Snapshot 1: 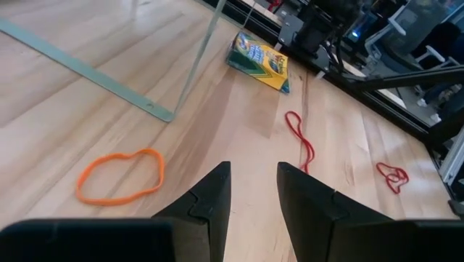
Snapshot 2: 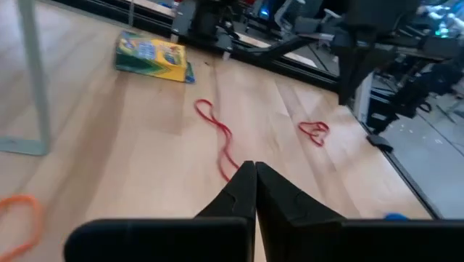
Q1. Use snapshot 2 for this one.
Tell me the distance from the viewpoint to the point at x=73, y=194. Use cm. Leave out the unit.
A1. 18.5

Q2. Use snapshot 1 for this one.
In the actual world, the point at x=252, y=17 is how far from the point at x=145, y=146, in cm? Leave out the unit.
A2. 38.4

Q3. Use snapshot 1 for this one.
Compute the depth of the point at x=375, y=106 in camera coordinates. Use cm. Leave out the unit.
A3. 51.6

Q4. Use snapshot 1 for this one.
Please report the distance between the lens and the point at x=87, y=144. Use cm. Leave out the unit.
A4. 19.2

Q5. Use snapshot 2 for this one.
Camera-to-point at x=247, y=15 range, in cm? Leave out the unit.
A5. 337.7

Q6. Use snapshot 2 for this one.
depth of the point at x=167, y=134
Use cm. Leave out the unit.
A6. 27.1

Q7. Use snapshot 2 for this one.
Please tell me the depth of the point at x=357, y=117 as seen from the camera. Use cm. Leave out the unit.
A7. 52.1

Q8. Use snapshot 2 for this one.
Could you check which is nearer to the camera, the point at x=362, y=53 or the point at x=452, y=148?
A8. point at x=362, y=53

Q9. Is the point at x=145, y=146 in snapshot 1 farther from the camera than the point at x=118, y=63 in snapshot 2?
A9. no

